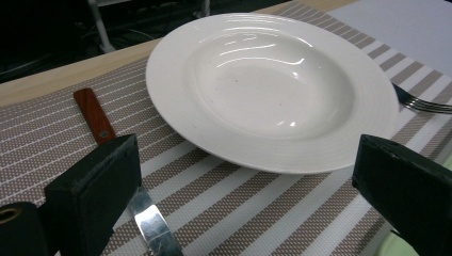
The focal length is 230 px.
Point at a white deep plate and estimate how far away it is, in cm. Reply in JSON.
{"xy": [272, 90], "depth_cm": 22.5}
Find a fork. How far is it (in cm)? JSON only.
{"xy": [421, 104], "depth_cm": 24.1}
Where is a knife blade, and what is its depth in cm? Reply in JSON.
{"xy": [155, 226], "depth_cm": 14.2}
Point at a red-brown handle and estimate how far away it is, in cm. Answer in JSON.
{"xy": [92, 113], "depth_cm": 18.8}
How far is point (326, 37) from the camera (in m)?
0.249
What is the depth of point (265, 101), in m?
0.215
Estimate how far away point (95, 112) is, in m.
0.189
